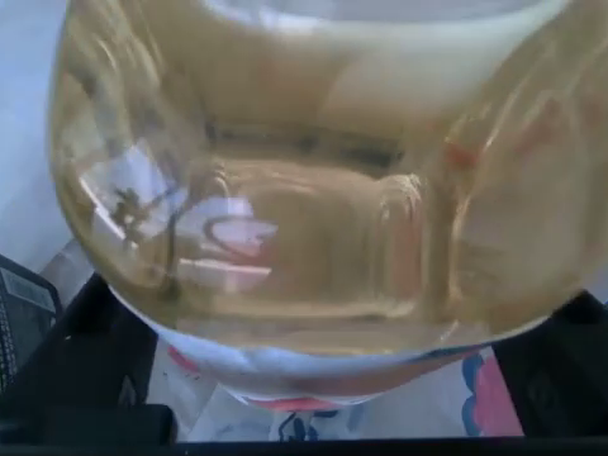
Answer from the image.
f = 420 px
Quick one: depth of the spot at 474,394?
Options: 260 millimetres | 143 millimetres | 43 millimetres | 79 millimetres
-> 143 millimetres
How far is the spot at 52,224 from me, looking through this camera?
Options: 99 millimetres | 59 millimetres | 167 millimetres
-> 167 millimetres
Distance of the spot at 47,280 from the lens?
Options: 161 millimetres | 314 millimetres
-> 161 millimetres
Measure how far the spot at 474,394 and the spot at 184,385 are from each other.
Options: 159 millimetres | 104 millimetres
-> 104 millimetres
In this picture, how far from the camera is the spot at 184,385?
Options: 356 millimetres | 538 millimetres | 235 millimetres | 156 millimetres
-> 156 millimetres
